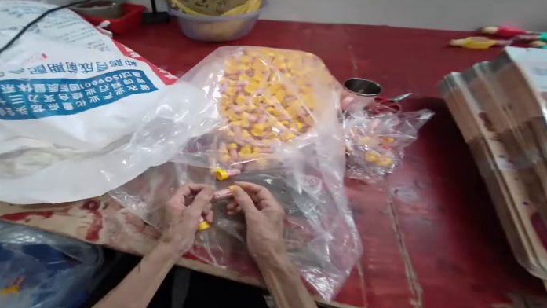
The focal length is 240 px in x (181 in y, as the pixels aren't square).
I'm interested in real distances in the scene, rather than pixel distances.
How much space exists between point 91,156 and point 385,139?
0.606 m

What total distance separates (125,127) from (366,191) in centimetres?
48.6

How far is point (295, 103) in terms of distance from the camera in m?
0.591

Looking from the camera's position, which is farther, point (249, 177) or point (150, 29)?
point (150, 29)

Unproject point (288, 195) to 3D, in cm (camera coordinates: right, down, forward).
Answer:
(2.1, 9.6, 48.2)

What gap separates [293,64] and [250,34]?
15.19 inches

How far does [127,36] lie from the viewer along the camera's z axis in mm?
838

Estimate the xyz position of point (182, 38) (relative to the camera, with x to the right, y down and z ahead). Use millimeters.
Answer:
(-336, -601, 864)

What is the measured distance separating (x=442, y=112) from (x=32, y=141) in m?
0.968

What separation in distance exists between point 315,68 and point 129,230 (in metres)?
0.613

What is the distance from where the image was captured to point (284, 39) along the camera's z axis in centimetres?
90.7

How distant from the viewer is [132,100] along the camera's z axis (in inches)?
17.30

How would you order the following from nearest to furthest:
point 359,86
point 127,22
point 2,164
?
point 2,164 < point 359,86 < point 127,22

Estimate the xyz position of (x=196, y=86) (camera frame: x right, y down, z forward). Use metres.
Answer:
(-0.146, -0.179, 0.456)

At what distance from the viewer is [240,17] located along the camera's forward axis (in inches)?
31.44

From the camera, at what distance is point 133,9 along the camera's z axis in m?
0.790

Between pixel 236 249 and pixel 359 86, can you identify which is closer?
pixel 236 249

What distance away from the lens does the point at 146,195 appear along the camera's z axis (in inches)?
16.08

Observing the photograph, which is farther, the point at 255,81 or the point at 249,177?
the point at 255,81

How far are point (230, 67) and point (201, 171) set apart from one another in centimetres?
35.8

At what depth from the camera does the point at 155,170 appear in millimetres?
445

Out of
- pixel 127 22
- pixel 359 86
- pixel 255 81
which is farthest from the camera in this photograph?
pixel 127 22

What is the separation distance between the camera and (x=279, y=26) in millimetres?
967
